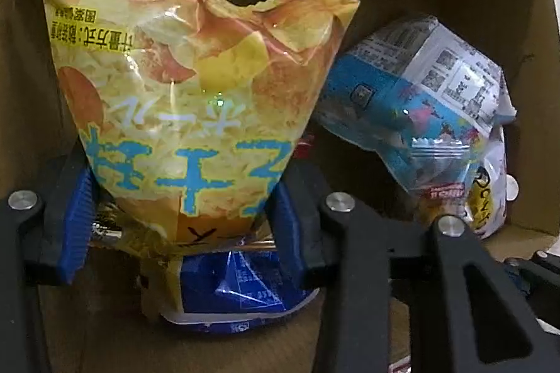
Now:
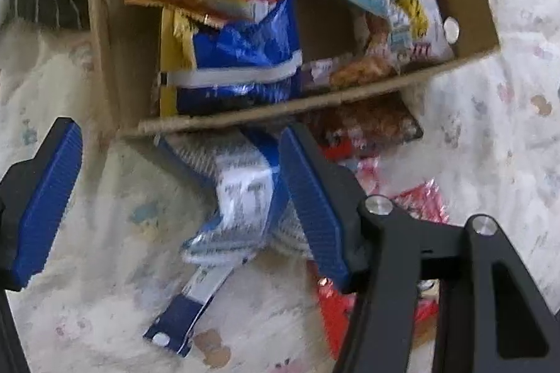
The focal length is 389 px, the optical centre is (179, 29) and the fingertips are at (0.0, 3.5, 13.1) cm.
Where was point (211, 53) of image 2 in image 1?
[207, 296]
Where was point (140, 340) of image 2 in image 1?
out of view
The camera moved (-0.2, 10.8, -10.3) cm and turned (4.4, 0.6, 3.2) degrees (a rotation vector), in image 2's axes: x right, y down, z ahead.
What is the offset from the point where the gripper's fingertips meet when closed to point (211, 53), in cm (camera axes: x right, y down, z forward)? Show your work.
In image 1: (207, 296)
Lens distortion: too large to triangulate
Depth by eye ~ 23.2 cm
Right of the camera = (x - centre x) * depth / focal length = (211 - 179) * 23.2 / 389 = 1.9 cm
Down from the camera = (y - centre y) * depth / focal length = (53 - 29) * 23.2 / 389 = 1.4 cm
Offset = (right, down, depth) - fingertips = (1.9, 1.4, 23.2) - (0.0, 3.5, 13.1) = (1.9, -2.1, 10.1) cm
Between the fingers? no
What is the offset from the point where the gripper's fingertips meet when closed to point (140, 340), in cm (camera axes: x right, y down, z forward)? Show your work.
In image 1: out of view, so can't triangulate
Depth by eye ~ 18.0 cm
Right of the camera ~ -2.4 cm
Down from the camera ~ 19.1 cm
Offset = (right, down, depth) - fingertips = (-2.4, 19.1, 18.0) - (0.0, 3.5, 13.1) = (-2.4, 15.6, 4.9) cm
Between the fingers? no
